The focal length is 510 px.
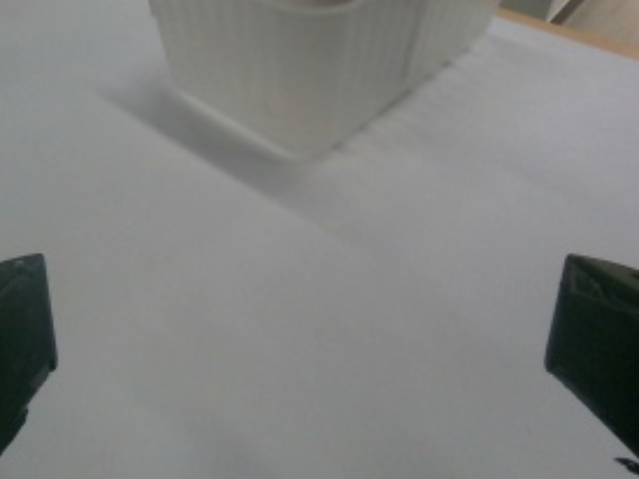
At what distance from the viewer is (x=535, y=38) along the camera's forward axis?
1.309 ft

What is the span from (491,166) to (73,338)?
236 mm

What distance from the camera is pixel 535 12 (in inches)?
63.95

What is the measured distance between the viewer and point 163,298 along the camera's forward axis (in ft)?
0.732

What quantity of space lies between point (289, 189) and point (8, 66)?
24.5 centimetres

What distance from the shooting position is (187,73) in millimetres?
302

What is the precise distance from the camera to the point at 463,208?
27.2 cm

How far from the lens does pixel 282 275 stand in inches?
9.32

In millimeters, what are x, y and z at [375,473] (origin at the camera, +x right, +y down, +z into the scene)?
(19, 83, 182)

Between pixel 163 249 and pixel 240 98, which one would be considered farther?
pixel 240 98

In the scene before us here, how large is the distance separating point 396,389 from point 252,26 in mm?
174

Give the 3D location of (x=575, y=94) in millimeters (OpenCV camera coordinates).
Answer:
(164, -94, 350)

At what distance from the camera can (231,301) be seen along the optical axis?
0.225 m

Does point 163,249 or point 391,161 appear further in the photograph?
point 391,161

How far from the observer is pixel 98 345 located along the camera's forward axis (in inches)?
8.07

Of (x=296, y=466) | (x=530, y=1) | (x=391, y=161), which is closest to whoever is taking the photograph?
(x=296, y=466)

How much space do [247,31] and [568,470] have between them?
22.4 cm
